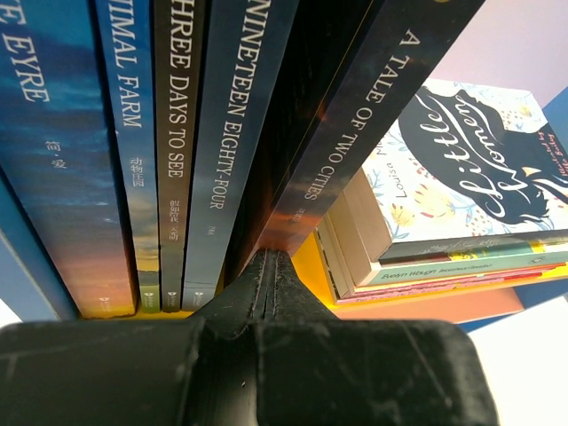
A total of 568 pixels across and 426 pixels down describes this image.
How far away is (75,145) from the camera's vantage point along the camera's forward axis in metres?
0.08

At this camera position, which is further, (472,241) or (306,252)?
(306,252)

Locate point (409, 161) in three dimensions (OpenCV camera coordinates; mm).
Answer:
(73, -33, 205)

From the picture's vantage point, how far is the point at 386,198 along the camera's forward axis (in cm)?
18.3

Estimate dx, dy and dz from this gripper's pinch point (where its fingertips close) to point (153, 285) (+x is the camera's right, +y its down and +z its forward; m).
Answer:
(-0.053, 0.014, 0.004)

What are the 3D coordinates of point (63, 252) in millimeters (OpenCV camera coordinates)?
(-75, 12, 115)

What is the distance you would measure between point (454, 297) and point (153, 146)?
1.414 feet

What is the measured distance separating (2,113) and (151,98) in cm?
2.9

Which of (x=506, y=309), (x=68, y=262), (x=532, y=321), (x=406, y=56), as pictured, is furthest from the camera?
(x=532, y=321)

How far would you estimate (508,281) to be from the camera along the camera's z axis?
278mm

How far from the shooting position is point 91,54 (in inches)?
2.46

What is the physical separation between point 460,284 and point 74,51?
0.26 meters

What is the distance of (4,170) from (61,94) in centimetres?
2.9

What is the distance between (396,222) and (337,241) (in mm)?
47

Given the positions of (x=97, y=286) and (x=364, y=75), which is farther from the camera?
(x=97, y=286)

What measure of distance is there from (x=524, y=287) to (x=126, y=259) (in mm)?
494

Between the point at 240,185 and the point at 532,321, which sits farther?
the point at 532,321

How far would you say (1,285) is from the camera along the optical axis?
0.11 m

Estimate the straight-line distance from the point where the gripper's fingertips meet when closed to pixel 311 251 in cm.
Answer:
8.7

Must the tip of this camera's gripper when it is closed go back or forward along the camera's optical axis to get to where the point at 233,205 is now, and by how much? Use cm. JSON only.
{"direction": "back", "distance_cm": 4.0}

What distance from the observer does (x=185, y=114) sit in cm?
7.8

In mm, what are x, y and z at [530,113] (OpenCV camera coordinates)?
(198, -85, 279)

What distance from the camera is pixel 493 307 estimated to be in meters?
0.44

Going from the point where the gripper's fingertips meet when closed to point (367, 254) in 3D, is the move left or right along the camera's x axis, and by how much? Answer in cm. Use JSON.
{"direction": "right", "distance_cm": 5.0}

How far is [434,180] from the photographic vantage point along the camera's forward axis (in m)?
0.20

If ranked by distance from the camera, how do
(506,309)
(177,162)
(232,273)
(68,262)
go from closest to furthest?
1. (177,162)
2. (68,262)
3. (232,273)
4. (506,309)

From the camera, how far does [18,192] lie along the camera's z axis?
0.09 meters
